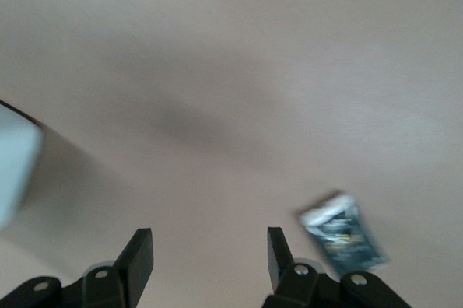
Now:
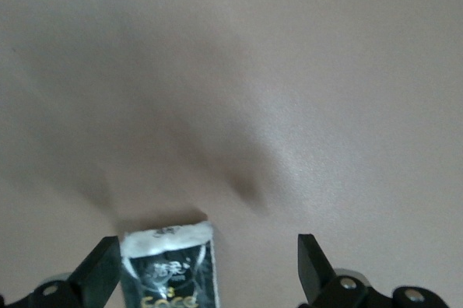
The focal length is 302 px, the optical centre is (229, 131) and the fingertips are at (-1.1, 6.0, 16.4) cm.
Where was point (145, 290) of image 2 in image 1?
[324, 239]
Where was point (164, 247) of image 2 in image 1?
[325, 214]
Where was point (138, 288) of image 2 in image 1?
[319, 239]
